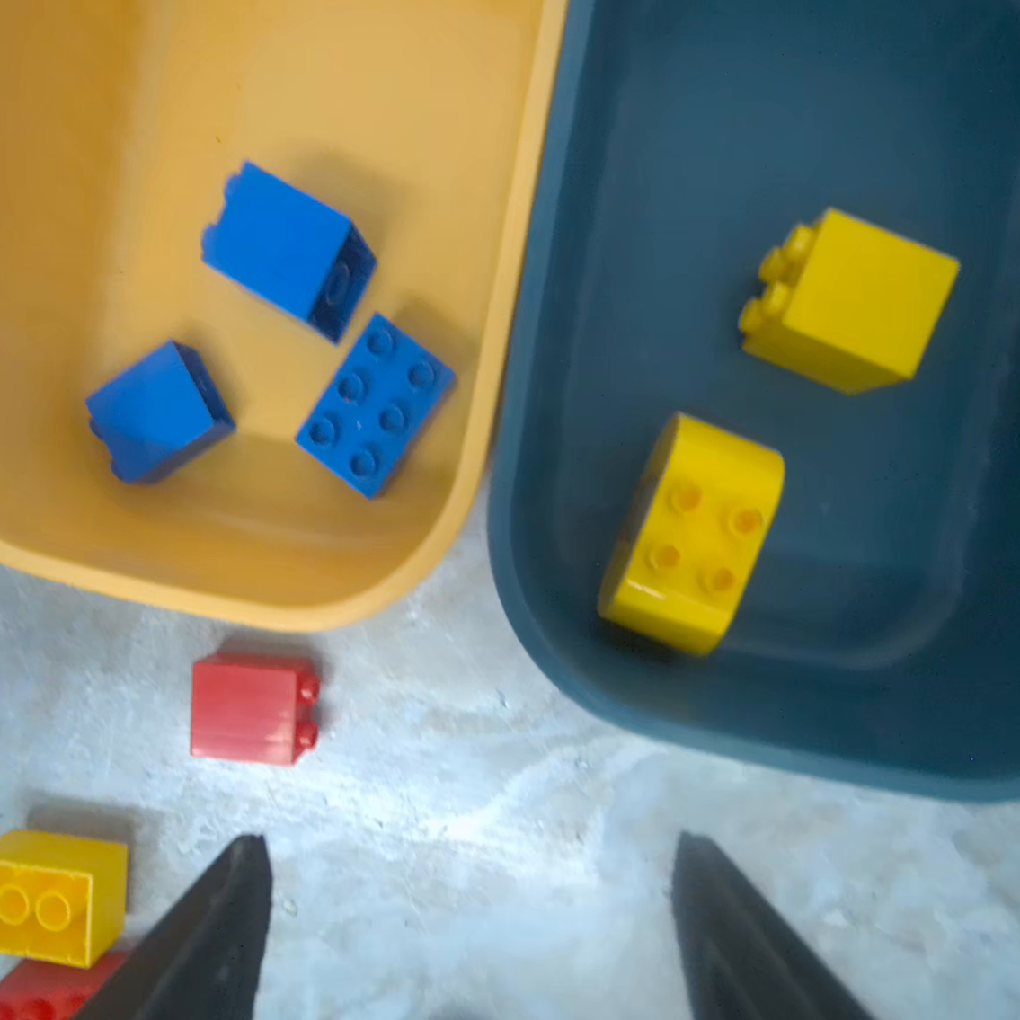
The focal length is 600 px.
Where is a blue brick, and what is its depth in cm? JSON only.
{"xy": [279, 242], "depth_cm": 18.3}
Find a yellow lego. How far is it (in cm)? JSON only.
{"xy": [842, 316], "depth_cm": 16.8}
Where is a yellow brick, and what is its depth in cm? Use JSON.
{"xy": [45, 900], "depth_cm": 21.4}
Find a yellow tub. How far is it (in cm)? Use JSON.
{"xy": [105, 95], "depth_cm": 20.8}
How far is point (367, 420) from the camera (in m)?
0.196
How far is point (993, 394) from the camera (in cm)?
19.2
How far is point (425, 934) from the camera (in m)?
0.223
